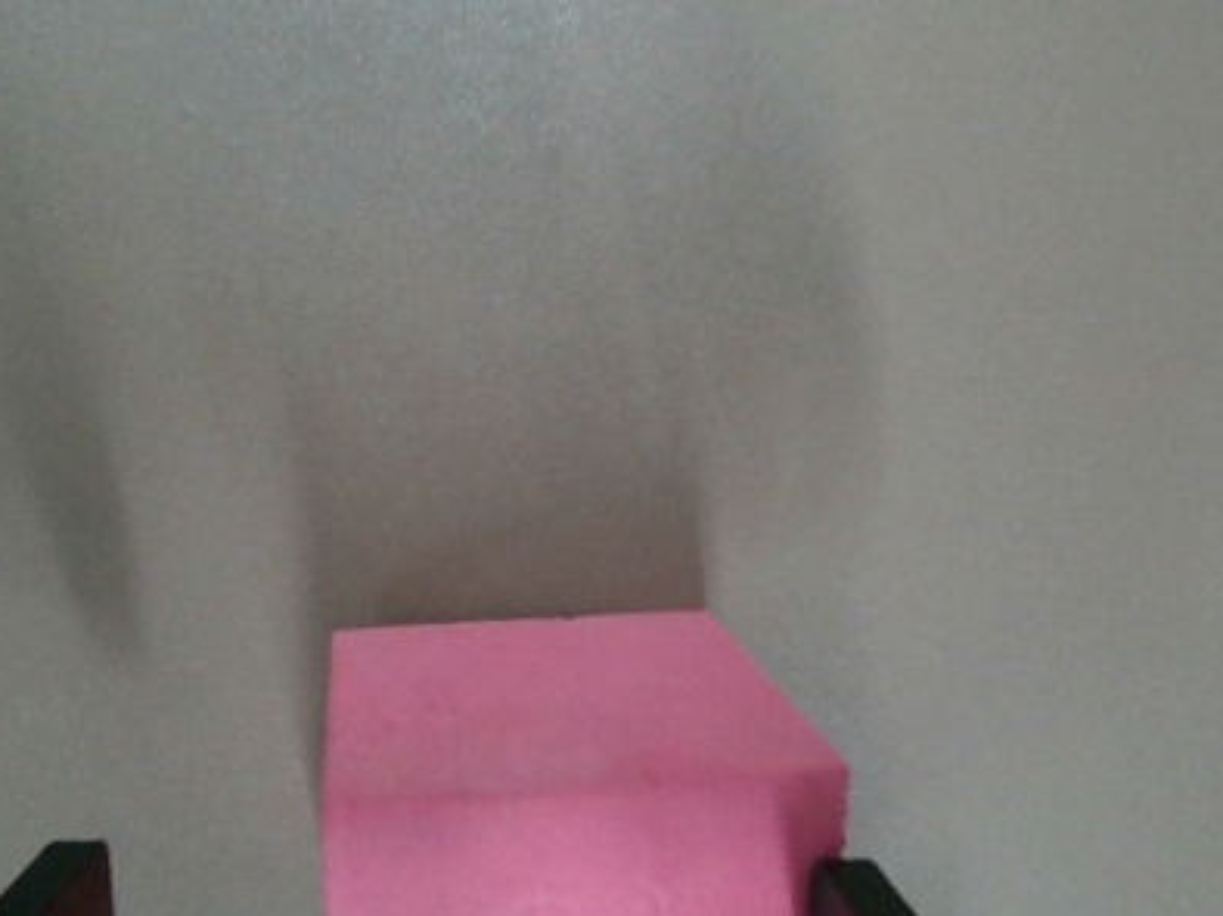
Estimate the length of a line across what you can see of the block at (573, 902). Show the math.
True span ~ 5.5 cm
Edge pixels: (327, 902), (805, 902)
Apparent span = 805 - 327 = 478 px
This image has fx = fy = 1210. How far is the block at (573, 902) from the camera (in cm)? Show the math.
Distance from the camera = focal length * true span / apparent span = 1210 * 5.5 / 478 = 13.9 cm
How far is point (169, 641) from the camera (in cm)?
19.1
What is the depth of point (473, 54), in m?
0.178
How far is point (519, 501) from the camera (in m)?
0.190
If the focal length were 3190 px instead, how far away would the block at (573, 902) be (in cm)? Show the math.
Distance from the camera = focal length * true span / apparent span = 3190 * 5.5 / 478 = 36.7 cm
